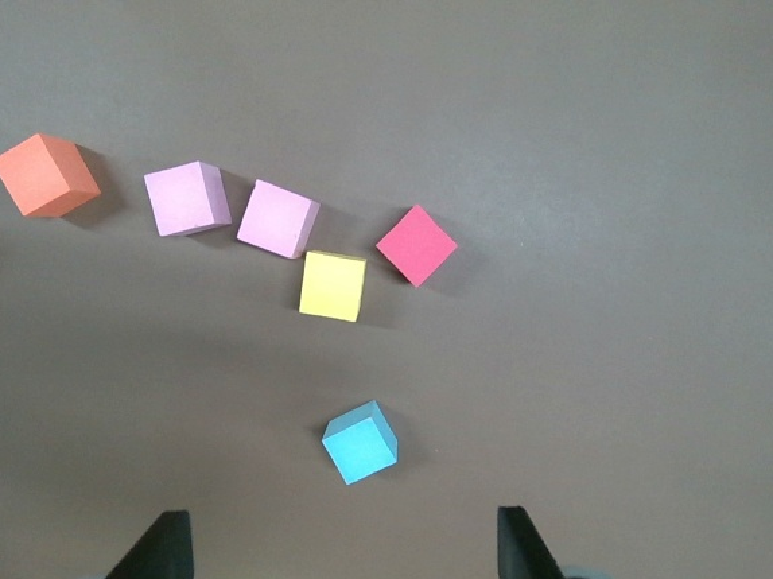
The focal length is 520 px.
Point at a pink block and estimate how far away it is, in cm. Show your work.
Location: (279, 216)
Opposite edges: (268, 249), (289, 191)
Size in the image = sqrt((289 - 268)**2 + (249 - 191)**2) = 62 px
Actual size ~ 6.2 cm
Distance = focal length * actual size / size in the image = 520 * 6.2 / 62 = 52.0 cm
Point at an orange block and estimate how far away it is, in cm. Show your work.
Location: (46, 175)
Opposite edges: (11, 195), (79, 157)
Size in the image = sqrt((79 - 11)**2 + (195 - 157)**2) = 78 px
Actual size ~ 7.8 cm
Distance = focal length * actual size / size in the image = 520 * 7.8 / 78 = 52.0 cm
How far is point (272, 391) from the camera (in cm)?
61.7
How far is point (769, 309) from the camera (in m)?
0.573
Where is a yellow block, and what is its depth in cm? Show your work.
Location: (333, 279)
Opposite edges: (327, 316), (336, 255)
Size in the image = sqrt((336 - 327)**2 + (316 - 255)**2) = 62 px
Actual size ~ 6.3 cm
Distance = focal length * actual size / size in the image = 520 * 6.3 / 62 = 52.8 cm
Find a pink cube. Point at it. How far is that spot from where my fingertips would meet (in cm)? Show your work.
Where the fingertips would meet: pixel (346, 515), depth ~ 16.4 cm
Pink cube: pixel (186, 194), depth ~ 52.8 cm
Forward = object depth - fingertip depth = 52.8 - 16.4 = 36.4 cm
Right of the fingertips ~ -18.6 cm
Down from the fingertips ~ -19.3 cm
Total distance = sqrt(forward**2 + right**2 + down**2) = sqrt(36.4**2 + (-18.6)**2 + (-19.3)**2) = 45.2 cm
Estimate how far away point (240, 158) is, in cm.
57.2
